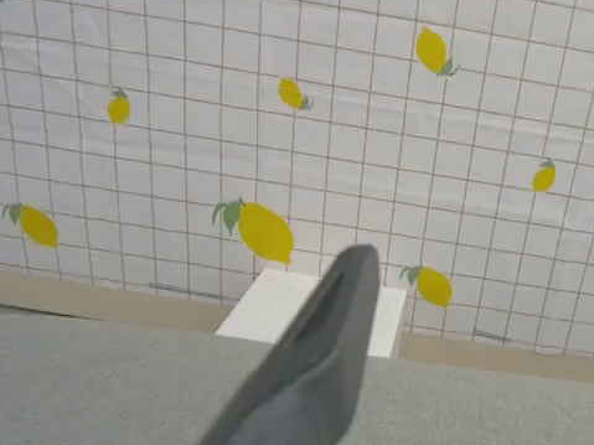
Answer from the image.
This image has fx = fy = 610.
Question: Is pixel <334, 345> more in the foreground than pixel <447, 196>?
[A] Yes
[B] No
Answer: [A] Yes

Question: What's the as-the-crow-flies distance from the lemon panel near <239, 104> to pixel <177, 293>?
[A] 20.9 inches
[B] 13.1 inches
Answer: [B] 13.1 inches

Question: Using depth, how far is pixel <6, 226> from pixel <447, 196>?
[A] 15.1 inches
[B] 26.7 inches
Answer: [B] 26.7 inches

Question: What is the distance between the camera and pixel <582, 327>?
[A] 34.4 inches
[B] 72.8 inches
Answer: [A] 34.4 inches

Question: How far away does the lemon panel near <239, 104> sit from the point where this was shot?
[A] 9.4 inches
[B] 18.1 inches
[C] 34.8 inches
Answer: [C] 34.8 inches

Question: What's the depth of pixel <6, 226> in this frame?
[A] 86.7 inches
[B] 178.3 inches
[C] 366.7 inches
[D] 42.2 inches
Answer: [D] 42.2 inches

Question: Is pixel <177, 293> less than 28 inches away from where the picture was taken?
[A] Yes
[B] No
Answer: [B] No

